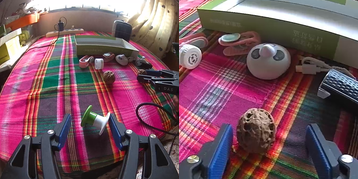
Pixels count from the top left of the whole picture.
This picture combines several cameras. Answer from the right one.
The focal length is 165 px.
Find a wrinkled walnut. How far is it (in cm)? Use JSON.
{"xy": [256, 133], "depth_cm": 10.2}
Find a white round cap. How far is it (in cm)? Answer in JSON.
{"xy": [189, 56], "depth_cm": 16.8}
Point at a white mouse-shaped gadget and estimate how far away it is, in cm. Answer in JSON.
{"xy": [269, 64], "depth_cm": 15.9}
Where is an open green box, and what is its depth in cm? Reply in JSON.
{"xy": [269, 26], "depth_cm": 18.6}
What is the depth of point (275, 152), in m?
0.117
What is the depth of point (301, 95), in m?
0.152
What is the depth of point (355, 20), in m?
0.246
